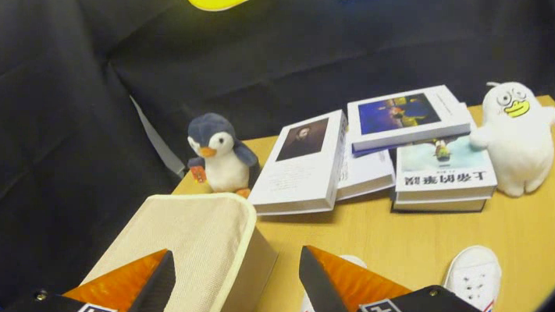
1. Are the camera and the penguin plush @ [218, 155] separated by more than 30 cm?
yes
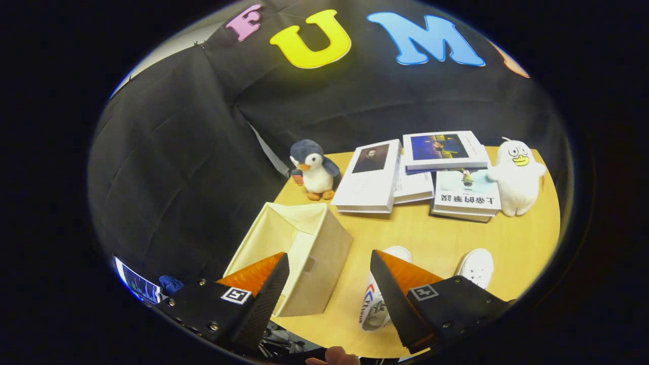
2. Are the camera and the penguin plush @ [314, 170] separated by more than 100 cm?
no
